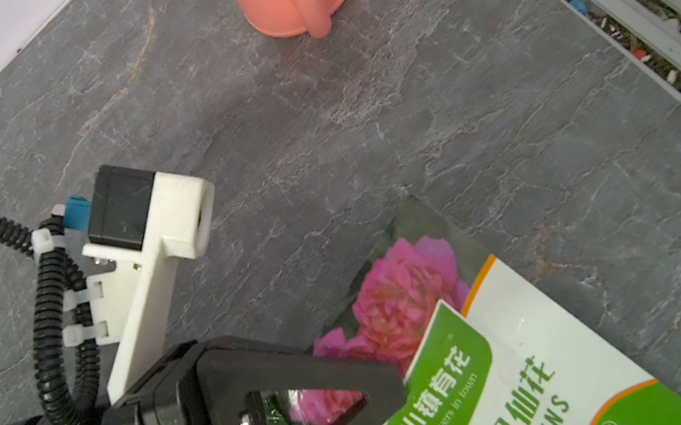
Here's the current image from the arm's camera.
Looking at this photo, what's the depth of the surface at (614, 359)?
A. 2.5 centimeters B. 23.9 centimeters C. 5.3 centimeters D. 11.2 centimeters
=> B
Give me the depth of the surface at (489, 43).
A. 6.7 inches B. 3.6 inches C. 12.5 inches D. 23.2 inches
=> C
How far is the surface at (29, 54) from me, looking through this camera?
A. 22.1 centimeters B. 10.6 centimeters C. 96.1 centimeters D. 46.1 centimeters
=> D
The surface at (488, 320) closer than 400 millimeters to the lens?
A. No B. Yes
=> B
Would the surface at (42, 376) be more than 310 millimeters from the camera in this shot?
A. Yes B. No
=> B
